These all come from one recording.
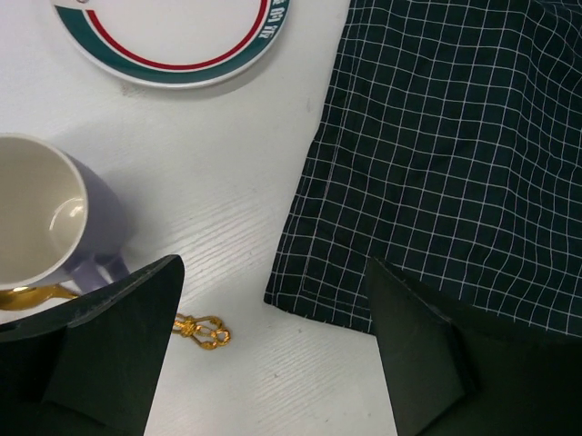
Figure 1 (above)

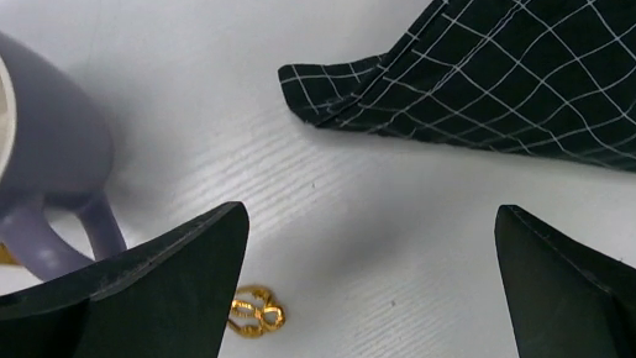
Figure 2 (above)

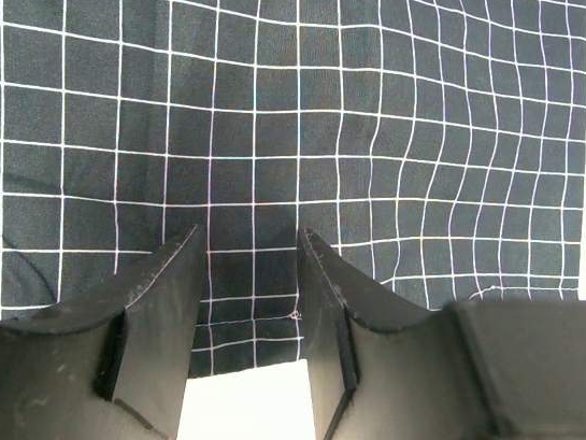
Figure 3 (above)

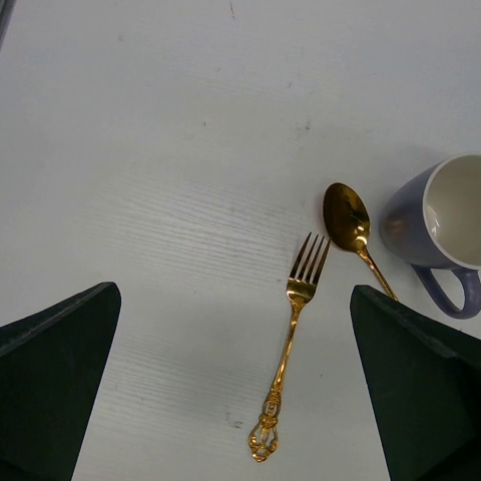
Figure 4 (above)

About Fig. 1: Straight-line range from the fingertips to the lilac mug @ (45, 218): 220 millimetres.
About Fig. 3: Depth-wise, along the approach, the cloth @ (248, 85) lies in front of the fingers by 42 millimetres.
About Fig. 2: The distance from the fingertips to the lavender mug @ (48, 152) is 111 millimetres.
